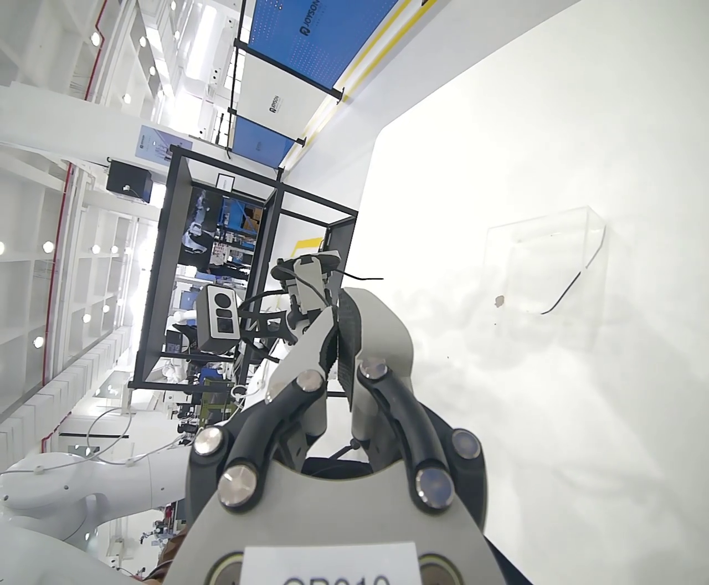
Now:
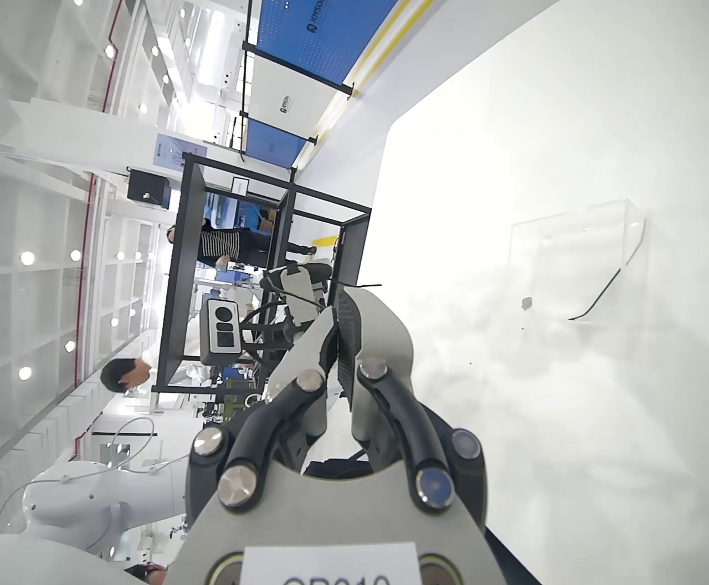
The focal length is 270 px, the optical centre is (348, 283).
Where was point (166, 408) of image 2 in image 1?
[139, 409]
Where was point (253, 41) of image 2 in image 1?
[245, 39]
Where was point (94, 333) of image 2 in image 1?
[64, 329]
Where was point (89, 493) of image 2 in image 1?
[64, 484]
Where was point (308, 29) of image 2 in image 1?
[301, 32]
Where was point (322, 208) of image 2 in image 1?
[309, 208]
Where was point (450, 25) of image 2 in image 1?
[439, 38]
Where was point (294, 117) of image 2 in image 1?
[284, 117]
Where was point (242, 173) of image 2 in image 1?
[230, 169]
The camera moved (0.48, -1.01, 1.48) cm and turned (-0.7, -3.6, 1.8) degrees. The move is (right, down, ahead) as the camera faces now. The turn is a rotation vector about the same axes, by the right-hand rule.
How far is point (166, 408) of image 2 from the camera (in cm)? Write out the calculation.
Match in image 1: (139, 409)
Lens distortion: too large to triangulate
Depth ≈ 369.6 cm
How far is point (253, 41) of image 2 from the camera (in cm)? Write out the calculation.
Match in image 1: (245, 39)
Lens distortion: too large to triangulate
Depth ≈ 231.6 cm
